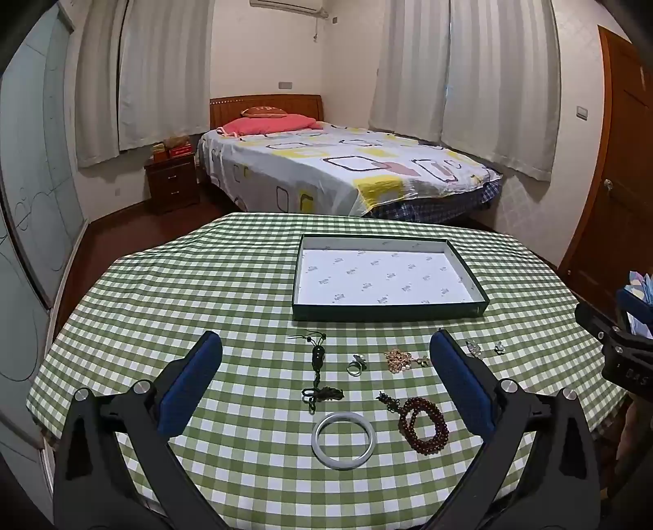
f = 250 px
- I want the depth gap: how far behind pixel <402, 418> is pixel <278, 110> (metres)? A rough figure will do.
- 1.81 meters
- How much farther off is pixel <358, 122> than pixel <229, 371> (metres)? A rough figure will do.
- 2.06 meters
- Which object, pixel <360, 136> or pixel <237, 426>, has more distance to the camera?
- Pixel <360, 136>
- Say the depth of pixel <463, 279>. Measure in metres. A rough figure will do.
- 0.45 meters
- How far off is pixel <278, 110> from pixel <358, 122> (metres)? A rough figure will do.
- 0.85 meters
